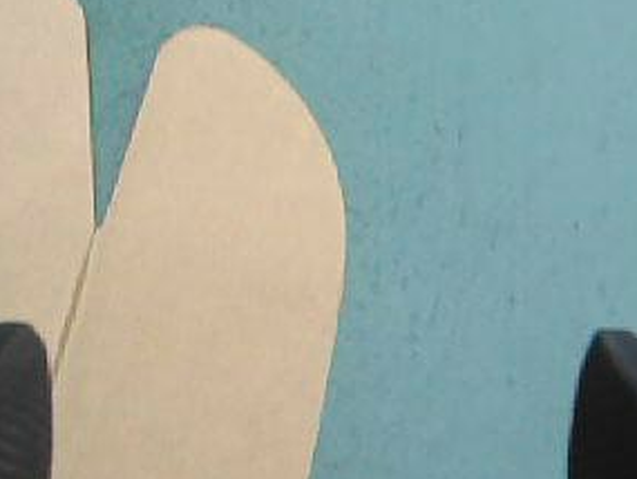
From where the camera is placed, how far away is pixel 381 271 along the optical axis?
447 millimetres

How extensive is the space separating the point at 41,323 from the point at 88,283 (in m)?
0.02

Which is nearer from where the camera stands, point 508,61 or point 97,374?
point 97,374

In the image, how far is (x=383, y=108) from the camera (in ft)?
1.53

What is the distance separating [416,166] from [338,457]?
0.12 m

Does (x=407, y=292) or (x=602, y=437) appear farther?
(x=407, y=292)

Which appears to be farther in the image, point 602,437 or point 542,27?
point 542,27

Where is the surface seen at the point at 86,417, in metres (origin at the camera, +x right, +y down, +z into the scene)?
(-0.086, 0.065, 0.420)

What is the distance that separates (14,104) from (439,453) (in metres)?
0.22

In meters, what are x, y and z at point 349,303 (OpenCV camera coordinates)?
(0.012, 0.025, 0.443)

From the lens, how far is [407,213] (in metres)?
0.46

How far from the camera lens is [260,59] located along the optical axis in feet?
1.53

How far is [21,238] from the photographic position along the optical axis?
1.430 ft

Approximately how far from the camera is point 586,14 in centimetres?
48.9

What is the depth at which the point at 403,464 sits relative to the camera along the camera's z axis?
428 mm

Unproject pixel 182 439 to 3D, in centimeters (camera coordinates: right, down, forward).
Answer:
(-5.1, 7.4, 42.1)

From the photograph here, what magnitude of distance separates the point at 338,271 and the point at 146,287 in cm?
7.6

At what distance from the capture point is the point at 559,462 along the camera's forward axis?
435mm

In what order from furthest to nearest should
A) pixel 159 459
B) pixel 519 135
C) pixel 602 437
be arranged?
pixel 519 135, pixel 159 459, pixel 602 437

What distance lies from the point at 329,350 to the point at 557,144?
0.13 meters

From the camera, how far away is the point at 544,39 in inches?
19.04

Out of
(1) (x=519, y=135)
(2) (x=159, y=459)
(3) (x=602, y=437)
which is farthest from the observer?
(1) (x=519, y=135)

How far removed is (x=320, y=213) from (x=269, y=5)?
97mm
